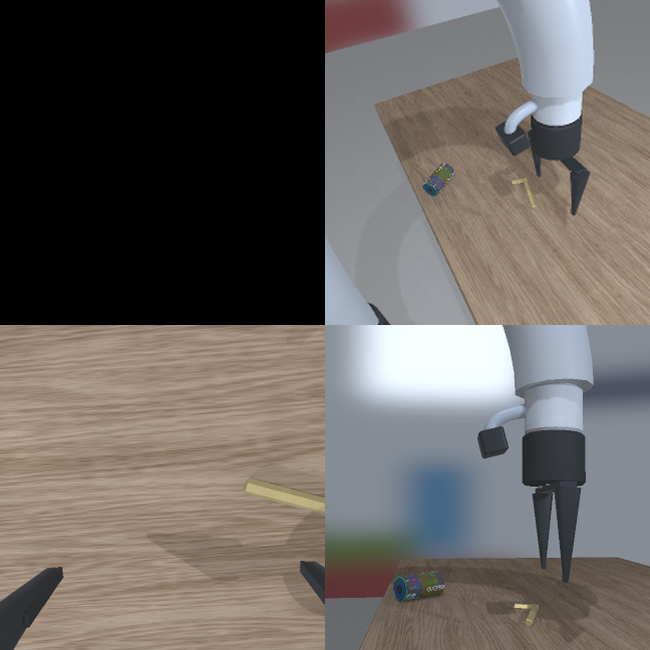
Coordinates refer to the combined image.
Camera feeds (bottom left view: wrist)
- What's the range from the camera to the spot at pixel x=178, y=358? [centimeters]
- It's roughly 16.5 centimeters from the lens.
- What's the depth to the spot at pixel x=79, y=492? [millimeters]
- Estimated at 184 millimeters.
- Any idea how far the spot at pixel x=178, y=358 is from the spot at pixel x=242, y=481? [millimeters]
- They're about 69 millimeters apart.
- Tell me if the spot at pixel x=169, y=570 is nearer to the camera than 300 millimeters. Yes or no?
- Yes.
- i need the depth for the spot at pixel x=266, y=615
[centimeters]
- 19.3 centimeters.
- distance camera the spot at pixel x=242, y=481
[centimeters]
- Somewhere near 17.6 centimeters.
